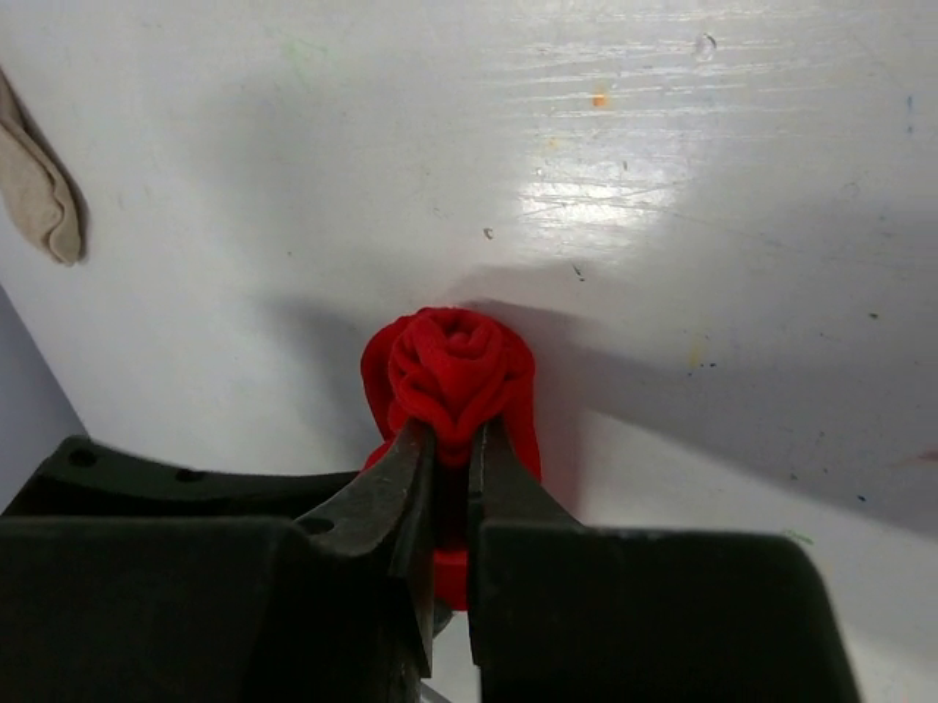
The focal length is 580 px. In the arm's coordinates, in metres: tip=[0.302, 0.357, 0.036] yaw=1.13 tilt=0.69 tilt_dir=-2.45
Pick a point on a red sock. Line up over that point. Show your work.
Red sock: pixel (447, 366)
Spot straight below the gripper: (512, 375)
Gap right in the image ≈ 0.000 m
Gap up in the image ≈ 0.020 m
Image right, in the arm's axes = (cos(yaw), sin(yaw)) = (cos(1.13), sin(1.13)) = (0.427, 0.904)
Image up, in the arm's axes = (-sin(yaw), cos(yaw)) = (-0.904, 0.427)
Move = gap right * image right + gap up * image up = 0.000 * (0.427, 0.904) + 0.020 * (-0.904, 0.427) = (-0.018, 0.009) m
Target = tip + move = (0.302, 0.357) + (-0.018, 0.009) = (0.284, 0.366) m
Distance to move = sqrt((-0.018)^2 + 0.009^2) = 0.02012 m
Lined up before the move (within 0.02 m)? 0.02012 >= 0.02, so no
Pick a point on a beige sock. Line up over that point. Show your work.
Beige sock: pixel (37, 196)
Spot straight below the gripper: (512, 375)
Gap right in the image ≈ -0.276 m
Gap up in the image ≈ -0.001 m
Image right, in the arm's axes = (cos(yaw), sin(yaw)) = (cos(1.13), sin(1.13)) = (0.427, 0.904)
Image up, in the arm's axes = (-sin(yaw), cos(yaw)) = (-0.904, 0.427)
Move = gap right * image right + gap up * image up = -0.276 * (0.427, 0.904) + (-0.001) * (-0.904, 0.427) = (-0.117, -0.250) m
Target = tip + move = (0.302, 0.357) + (-0.117, -0.250) = (0.185, 0.107) m
Distance to move = sqrt((-0.117)^2 + (-0.250)^2) = 0.276 m
Lined up before the move (within 0.02 m)? 0.276 >= 0.02, so no
